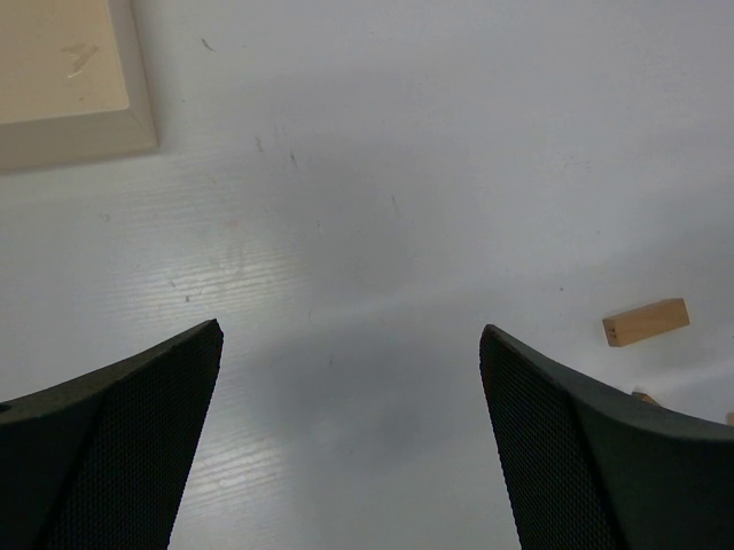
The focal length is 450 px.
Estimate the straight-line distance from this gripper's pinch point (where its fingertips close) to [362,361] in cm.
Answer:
20.4

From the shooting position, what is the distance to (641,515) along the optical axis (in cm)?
6.3

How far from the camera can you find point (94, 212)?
1.048ft

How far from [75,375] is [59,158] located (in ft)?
0.498

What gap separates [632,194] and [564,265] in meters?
0.098

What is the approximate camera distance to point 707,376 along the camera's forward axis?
40.6cm

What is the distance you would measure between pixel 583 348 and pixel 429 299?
0.475 ft

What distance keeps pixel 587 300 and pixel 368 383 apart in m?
0.205

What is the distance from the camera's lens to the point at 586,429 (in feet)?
0.251

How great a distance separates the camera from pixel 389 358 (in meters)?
0.352

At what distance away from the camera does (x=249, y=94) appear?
346 mm

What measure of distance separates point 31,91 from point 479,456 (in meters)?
0.433

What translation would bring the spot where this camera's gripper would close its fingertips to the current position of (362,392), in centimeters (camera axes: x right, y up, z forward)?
(0.4, -7.1, 19.7)

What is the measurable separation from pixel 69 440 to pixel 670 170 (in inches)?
19.44

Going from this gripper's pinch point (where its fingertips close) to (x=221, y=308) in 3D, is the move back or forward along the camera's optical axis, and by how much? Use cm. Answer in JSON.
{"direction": "forward", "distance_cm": 18.2}

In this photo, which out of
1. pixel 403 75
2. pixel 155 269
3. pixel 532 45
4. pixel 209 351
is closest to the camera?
pixel 209 351

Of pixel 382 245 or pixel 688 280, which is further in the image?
pixel 688 280

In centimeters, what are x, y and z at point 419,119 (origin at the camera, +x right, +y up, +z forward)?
(4.5, 13.1, 37.1)

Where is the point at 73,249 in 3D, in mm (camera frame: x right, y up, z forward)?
(-207, 20, 315)

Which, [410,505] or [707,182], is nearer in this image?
[410,505]

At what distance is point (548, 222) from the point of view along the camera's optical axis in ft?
1.269

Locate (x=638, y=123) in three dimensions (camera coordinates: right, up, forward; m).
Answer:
(0.253, 0.144, 0.412)

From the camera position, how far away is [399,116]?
14.48 inches

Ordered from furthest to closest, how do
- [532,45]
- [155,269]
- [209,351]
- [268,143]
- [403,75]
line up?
[532,45]
[403,75]
[268,143]
[155,269]
[209,351]

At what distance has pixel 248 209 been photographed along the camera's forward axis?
0.340 m

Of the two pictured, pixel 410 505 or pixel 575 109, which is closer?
pixel 410 505

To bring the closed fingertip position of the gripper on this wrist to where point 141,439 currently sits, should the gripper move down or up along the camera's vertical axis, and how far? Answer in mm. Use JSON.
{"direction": "down", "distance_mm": 18}
